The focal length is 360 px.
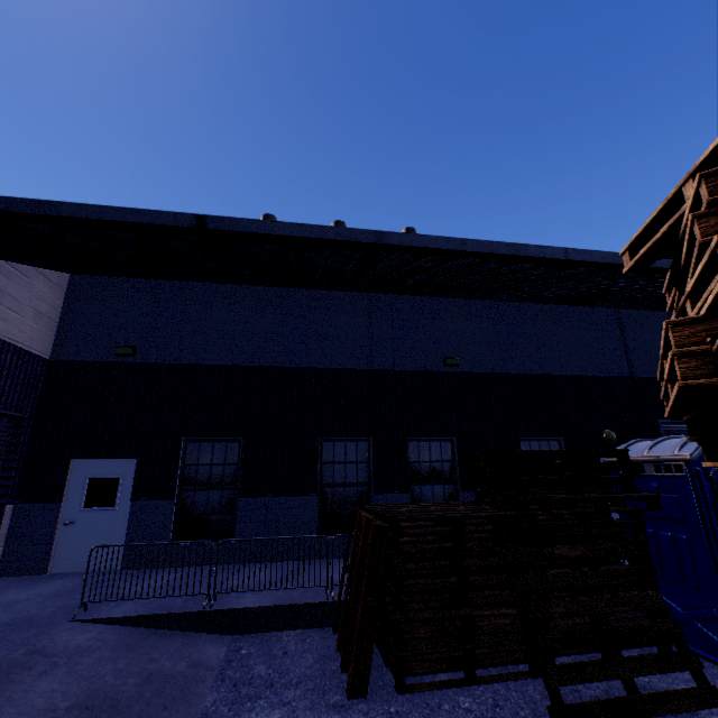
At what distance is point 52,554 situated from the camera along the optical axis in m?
8.20

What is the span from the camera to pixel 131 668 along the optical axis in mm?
4609

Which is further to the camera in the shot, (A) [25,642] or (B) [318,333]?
(B) [318,333]

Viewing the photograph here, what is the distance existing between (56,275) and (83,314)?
3.79 feet

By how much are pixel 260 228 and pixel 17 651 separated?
626 centimetres

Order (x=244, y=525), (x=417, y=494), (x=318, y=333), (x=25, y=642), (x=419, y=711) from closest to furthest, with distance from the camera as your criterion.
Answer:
(x=419, y=711), (x=25, y=642), (x=244, y=525), (x=417, y=494), (x=318, y=333)

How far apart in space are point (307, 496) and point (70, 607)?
4.91 meters

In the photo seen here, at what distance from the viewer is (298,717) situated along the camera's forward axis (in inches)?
153

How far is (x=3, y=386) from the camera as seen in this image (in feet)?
26.1

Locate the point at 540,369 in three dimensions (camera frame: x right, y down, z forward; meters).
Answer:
(5.87, 0.35, 11.62)

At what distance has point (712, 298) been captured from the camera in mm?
2324

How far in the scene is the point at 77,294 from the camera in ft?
32.6

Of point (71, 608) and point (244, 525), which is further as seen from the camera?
point (244, 525)

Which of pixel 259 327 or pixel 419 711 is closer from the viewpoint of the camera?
pixel 419 711

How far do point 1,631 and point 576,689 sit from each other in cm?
785

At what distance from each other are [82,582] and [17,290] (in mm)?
6608

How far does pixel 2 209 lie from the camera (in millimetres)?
4070

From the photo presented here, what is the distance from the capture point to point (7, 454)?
8.27m

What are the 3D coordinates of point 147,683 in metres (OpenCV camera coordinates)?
(-2.56, 3.93, 4.35)

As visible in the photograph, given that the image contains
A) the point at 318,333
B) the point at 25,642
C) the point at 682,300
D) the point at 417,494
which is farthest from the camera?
the point at 318,333

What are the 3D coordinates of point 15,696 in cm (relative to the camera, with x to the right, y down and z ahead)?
(-368, 361, 384)

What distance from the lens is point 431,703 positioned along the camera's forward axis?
4.08 m

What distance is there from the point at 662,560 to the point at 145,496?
34.3 feet
